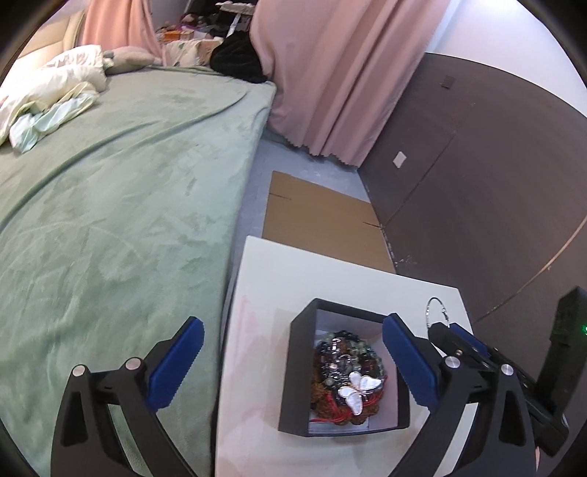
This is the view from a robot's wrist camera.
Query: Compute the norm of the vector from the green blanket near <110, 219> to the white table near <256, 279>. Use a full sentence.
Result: The real-world distance between the green blanket near <110, 219> and the white table near <256, 279> is approximately 210 mm.
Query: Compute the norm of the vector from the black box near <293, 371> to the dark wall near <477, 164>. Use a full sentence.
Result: The real-world distance between the black box near <293, 371> and the dark wall near <477, 164> is approximately 1019 mm.
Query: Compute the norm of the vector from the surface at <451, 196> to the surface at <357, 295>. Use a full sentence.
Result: The real-world distance between the surface at <451, 196> and the surface at <357, 295> is approximately 851 mm.
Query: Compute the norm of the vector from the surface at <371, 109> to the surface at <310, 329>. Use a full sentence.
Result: The real-world distance between the surface at <371, 109> and the surface at <310, 329> is approximately 1563 mm.
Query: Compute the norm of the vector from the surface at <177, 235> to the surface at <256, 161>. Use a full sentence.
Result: The real-world distance between the surface at <177, 235> and the surface at <256, 161> is approximately 1170 mm.
